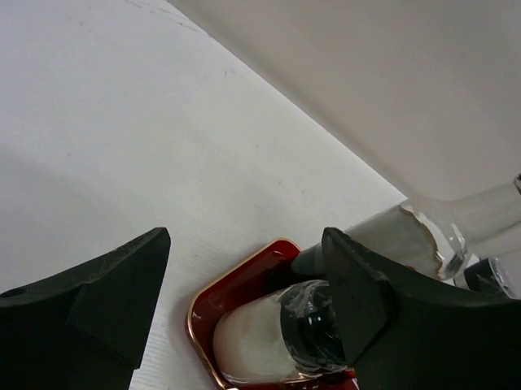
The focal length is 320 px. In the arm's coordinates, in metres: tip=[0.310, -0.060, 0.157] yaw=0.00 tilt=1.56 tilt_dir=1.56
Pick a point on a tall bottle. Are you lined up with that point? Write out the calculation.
Tall bottle: at (429, 235)
Spot straight below the gripper: (127, 316)
Gap right in the image ≈ 0.140 m
Gap up in the image ≈ 0.039 m
Image right, in the arm's axes = (cos(yaw), sin(yaw)) = (cos(0.00), sin(0.00)) = (1.000, 0.000)
Image up, in the arm's axes = (-sin(yaw), cos(yaw)) = (0.000, 1.000)
Move = gap right × image right + gap up × image up = 0.140 × (1.000, 0.000) + 0.039 × (0.000, 1.000) = (0.140, 0.039) m
Goal = tip + move = (0.310, -0.060) + (0.140, 0.039) = (0.450, -0.021) m
Distance to move = √(0.140² + 0.039²) = 0.145 m
Lined up (within 0.02 m)? 0.145 ≥ 0.02, so no
